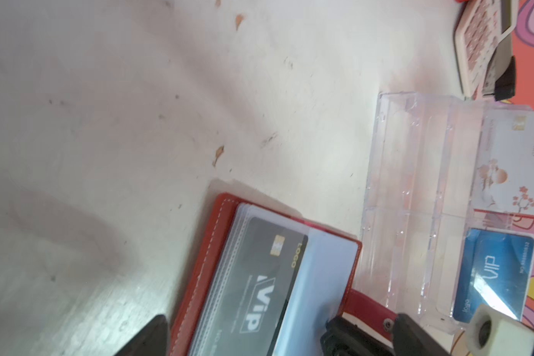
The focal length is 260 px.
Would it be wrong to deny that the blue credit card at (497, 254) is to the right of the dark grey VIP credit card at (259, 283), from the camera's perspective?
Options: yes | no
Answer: yes
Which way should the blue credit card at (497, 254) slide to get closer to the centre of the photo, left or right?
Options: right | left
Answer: left
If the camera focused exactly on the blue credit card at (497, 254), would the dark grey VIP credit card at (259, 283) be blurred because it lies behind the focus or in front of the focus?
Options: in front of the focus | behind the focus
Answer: in front of the focus
